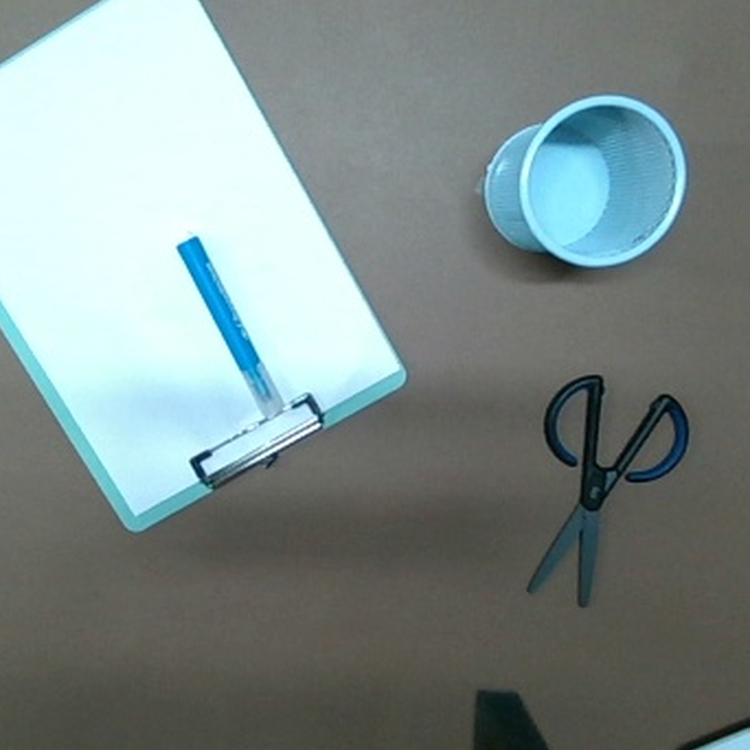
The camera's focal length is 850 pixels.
For alignment with the blue marker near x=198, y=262, is a rightward move of the end effector required? Format: JSON Answer: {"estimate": false}
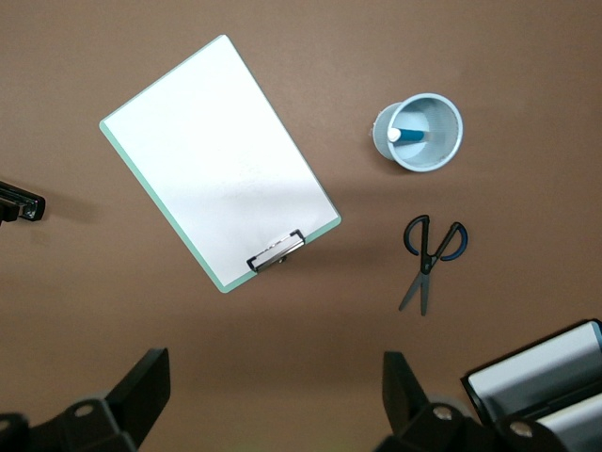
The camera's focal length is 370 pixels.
For alignment with the clipboard near x=203, y=140, is a rightward move of the end effector required? Format: JSON Answer: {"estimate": false}
